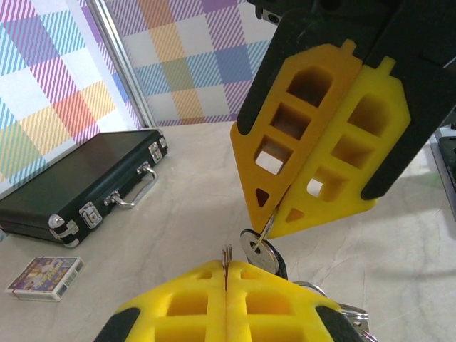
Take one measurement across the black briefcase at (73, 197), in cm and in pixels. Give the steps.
True span ≈ 31.9 cm
Endpoints: (21, 234), (164, 136)
Span in the image = √((164 − 21)² + (234 − 136)²) = 173 px
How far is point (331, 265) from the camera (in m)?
0.305
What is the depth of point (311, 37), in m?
0.080
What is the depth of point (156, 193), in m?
0.522
